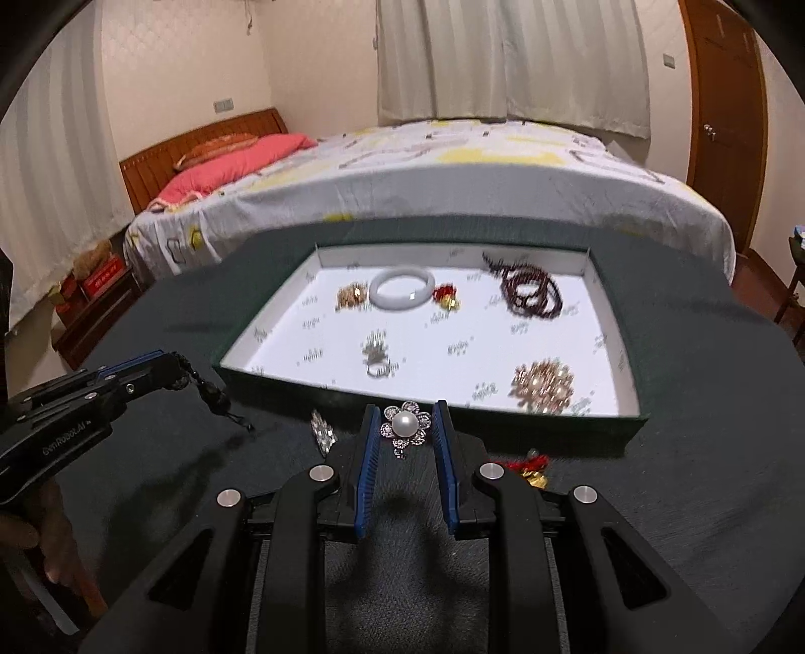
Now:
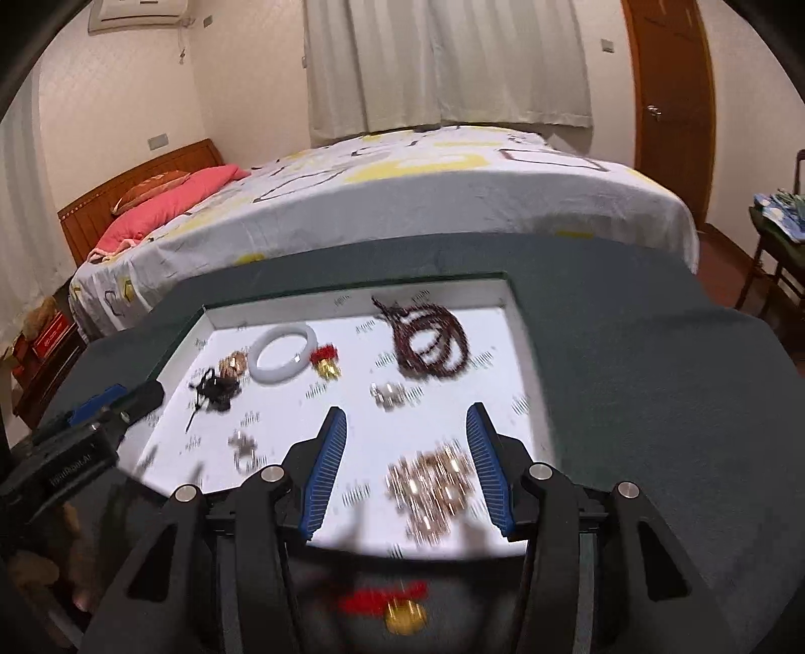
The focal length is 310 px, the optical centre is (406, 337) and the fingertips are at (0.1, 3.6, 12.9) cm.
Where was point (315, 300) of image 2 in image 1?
[431, 250]
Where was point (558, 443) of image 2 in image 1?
[633, 369]
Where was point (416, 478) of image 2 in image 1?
[534, 378]
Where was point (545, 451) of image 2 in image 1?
[622, 372]
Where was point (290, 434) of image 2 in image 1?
[419, 348]
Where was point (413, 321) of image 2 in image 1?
[516, 276]
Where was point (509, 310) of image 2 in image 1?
[588, 278]
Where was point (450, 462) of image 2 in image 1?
[557, 372]
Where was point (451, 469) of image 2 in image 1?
[559, 374]
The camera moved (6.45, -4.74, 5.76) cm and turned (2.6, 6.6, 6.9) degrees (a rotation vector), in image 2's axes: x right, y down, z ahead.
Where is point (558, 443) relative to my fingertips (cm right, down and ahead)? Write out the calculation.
Match in image 1: (633, 369)
Lens distortion: too large to triangulate
Estimated depth ≈ 13.5 cm
Right of the camera ≈ 7.6 cm
Down from the camera ≈ 5.3 cm
Offset = (right, down, depth) − fingertips = (7.6, 5.3, 13.5) − (0.1, 3.6, 12.9) = (7.5, 1.7, 0.6) cm
Between the fingers? no
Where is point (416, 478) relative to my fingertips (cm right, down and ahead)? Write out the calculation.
Match in image 1: (534, 378)
Lens distortion: too large to triangulate
Estimated depth ≈ 15.7 cm
Right of the camera ≈ 0.5 cm
Down from the camera ≈ 7.7 cm
Offset = (right, down, depth) − fingertips = (0.5, 7.7, 15.7) − (0.1, 3.6, 12.9) = (0.4, 4.1, 2.8) cm
Between the fingers? no
